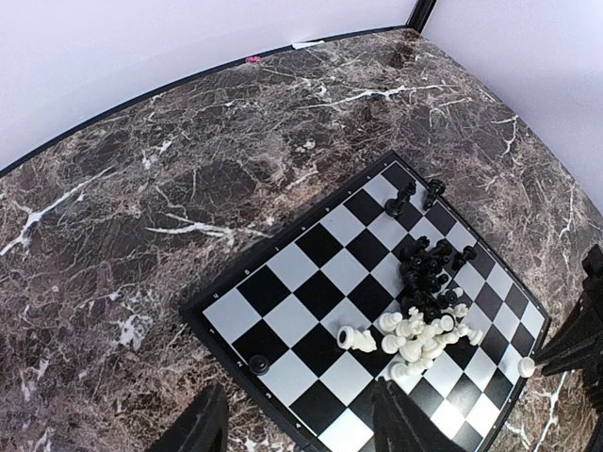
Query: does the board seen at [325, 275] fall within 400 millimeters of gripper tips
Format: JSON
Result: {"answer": true}
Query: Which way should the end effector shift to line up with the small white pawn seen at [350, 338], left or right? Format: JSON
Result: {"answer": "right"}
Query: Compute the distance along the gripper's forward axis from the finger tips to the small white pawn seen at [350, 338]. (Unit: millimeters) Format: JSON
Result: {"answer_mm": 113}
